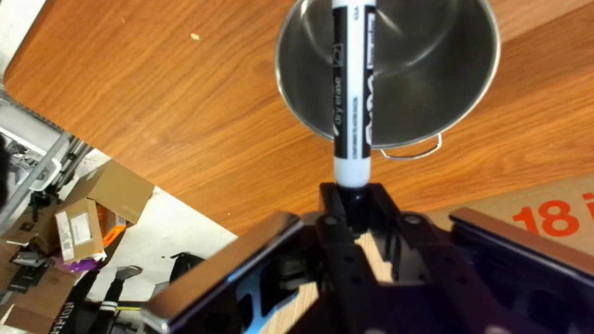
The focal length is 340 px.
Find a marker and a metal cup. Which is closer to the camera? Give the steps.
Marker: pixel (353, 83), depth: about 14.2 cm
Metal cup: pixel (418, 102), depth: about 19.7 cm
Compare the depths: 14.2 < 19.7
Closer: marker
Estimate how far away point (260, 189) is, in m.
0.363
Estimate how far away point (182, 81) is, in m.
0.266
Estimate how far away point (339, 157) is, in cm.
15.8
